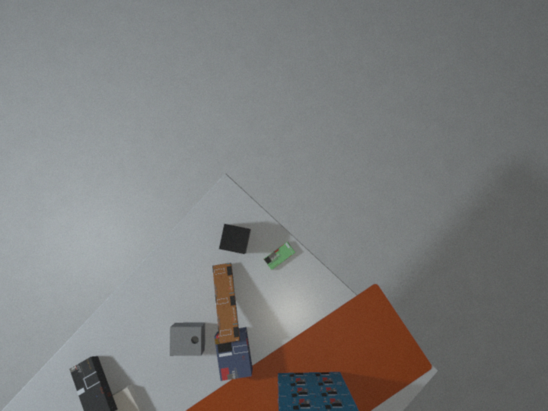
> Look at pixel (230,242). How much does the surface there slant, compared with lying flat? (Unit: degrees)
0
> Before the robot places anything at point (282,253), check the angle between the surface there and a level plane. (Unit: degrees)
0
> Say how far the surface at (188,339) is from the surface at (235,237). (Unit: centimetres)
23
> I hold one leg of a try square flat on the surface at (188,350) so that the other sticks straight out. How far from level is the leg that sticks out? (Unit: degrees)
90
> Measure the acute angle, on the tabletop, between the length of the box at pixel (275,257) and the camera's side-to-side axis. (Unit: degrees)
36
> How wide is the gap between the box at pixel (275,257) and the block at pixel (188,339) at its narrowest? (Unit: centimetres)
18
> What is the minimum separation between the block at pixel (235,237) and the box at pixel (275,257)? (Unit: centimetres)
4
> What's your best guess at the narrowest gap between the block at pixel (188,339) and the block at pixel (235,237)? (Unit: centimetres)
16
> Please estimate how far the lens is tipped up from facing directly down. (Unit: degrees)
4
